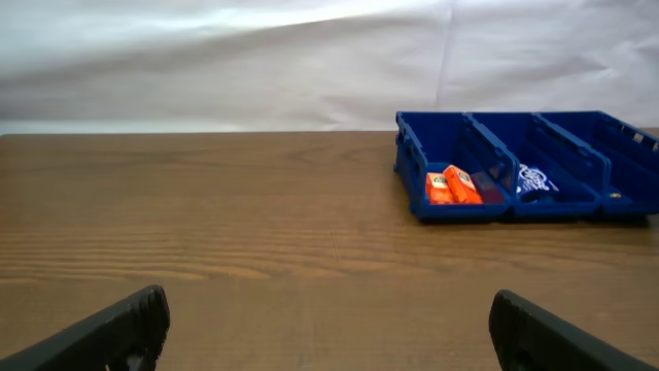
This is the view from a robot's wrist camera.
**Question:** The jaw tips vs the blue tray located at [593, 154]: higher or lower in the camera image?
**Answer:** lower

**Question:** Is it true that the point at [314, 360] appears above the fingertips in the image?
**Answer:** no

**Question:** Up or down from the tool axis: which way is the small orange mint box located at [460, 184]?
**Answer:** down

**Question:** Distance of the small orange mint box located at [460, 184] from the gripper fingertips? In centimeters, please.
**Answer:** roughly 34.3 cm

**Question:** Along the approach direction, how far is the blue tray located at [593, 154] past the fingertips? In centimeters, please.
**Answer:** roughly 28.6 cm

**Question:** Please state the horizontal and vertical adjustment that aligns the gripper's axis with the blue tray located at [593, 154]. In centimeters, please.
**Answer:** 27.8 cm right; 5.5 cm down

